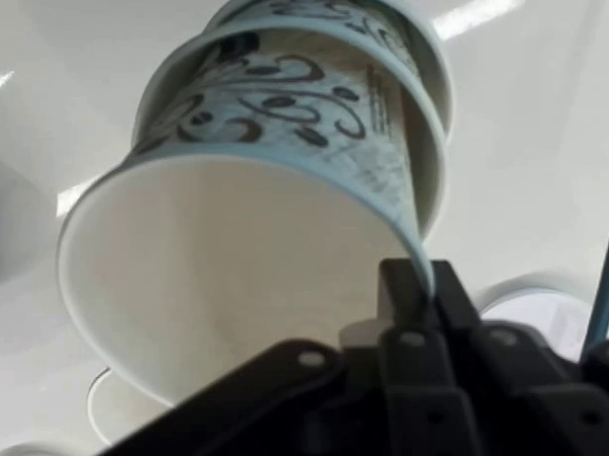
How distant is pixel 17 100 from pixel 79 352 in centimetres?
19.7

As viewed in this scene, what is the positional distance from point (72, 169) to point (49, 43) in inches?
3.16

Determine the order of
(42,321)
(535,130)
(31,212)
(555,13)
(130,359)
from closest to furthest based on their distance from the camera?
1. (130,359)
2. (555,13)
3. (535,130)
4. (31,212)
5. (42,321)

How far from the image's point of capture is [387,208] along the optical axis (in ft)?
0.509

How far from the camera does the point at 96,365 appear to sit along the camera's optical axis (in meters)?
0.535

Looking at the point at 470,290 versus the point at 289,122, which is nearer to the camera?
the point at 289,122

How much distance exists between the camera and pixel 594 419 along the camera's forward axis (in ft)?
0.324

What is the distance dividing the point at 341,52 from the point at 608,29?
0.251 m

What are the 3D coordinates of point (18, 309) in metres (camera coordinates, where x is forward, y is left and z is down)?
(0.510, 0.203, 0.058)

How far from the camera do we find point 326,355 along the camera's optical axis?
0.121 meters

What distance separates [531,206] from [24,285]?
0.341 metres

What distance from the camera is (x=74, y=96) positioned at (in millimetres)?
421

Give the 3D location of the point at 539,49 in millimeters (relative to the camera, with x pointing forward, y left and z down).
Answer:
(396, -127, -97)

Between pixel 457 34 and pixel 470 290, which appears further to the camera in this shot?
pixel 470 290

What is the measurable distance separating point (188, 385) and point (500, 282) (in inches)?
13.16

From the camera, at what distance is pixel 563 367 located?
0.411 feet

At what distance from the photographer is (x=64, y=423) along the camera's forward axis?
1.876ft

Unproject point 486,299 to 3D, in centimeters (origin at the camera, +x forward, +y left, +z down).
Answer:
(48.9, -12.2, 4.8)

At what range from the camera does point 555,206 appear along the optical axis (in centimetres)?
44.8

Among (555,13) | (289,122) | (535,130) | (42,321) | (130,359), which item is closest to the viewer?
(289,122)

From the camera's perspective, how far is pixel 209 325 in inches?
7.56

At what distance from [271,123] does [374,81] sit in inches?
1.89
